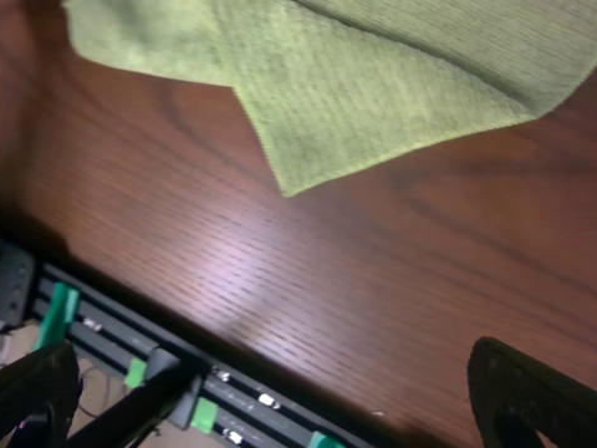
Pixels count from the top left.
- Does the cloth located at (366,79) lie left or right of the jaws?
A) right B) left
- A)
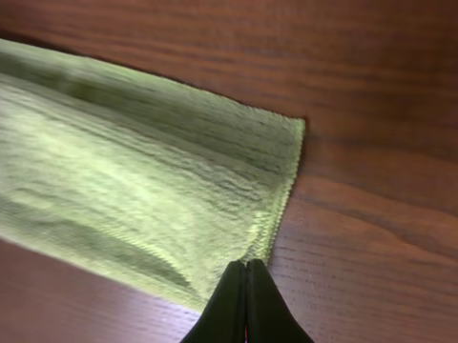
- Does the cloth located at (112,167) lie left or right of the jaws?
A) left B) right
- A)
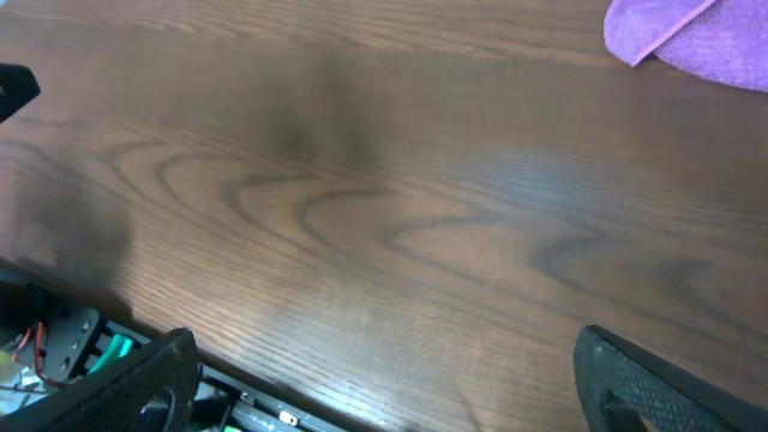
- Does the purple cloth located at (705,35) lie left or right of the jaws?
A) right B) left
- A)
